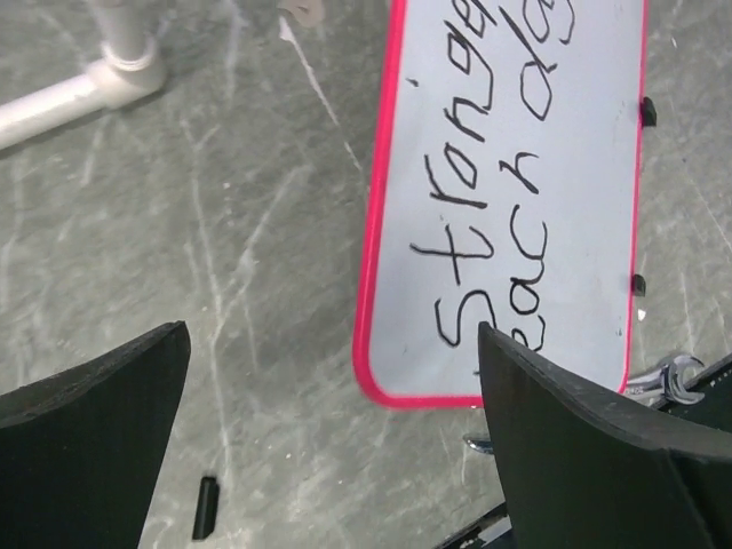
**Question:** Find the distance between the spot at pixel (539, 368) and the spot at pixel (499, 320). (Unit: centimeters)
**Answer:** Best guess: 16.3 centimeters.

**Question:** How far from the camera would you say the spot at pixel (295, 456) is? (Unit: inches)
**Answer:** Looks like 14.4 inches.

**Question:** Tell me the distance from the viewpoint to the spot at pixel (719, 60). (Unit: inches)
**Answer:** The depth is 19.1 inches.

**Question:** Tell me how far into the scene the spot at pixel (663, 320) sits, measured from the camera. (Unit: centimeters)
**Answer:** Somewhere near 44.3 centimeters.

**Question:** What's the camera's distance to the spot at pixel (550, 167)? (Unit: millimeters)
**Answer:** Depth: 309 millimeters.

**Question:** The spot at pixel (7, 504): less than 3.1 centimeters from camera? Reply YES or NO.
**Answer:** NO

